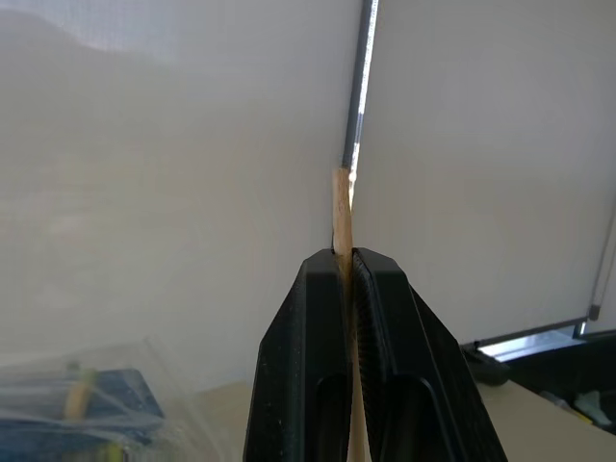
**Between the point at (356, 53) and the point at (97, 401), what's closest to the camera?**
I'd say the point at (97, 401).

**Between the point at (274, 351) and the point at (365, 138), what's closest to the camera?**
I'd say the point at (274, 351).

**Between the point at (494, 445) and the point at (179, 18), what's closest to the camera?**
I'd say the point at (494, 445).

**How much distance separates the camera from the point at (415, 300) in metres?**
That's 0.071 metres.

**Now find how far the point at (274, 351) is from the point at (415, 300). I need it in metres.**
Close to 0.028 metres.

